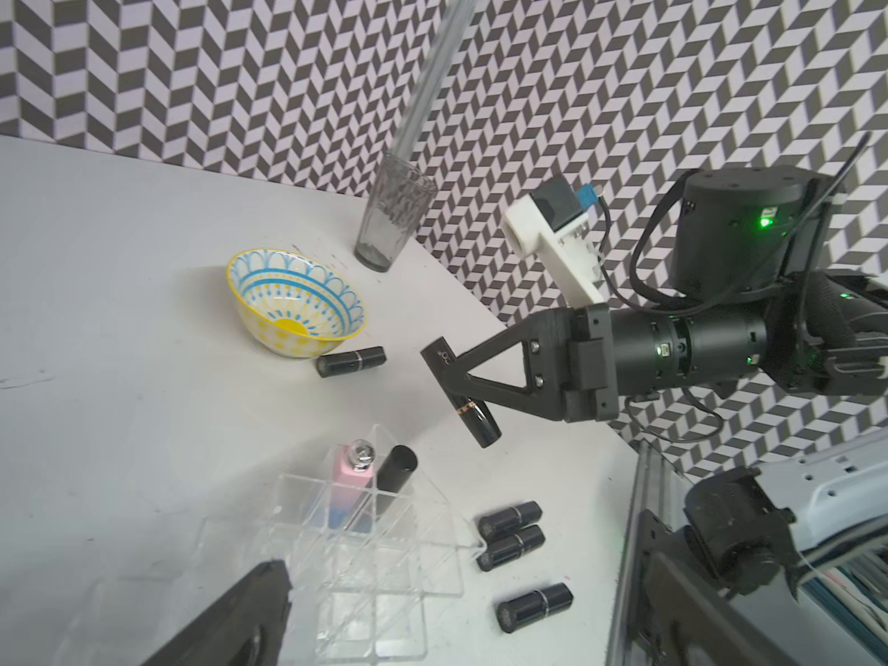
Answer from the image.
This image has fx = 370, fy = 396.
- How far does the hand have to reach forward to get level with the plain black tube seen at (398, 469)?
- About 12.2 centimetres
- What is the fingertip distance to the pink-blue tube seen at (347, 490)?
- About 15.5 centimetres
- How far must I push the gripper forward so the fingertips line up with the glossy gold-banded tube seen at (484, 429)?
- About 14.8 centimetres
- how much left or right till im lined up with the plain black tube seen at (398, 469)
- Left: 3.5 centimetres
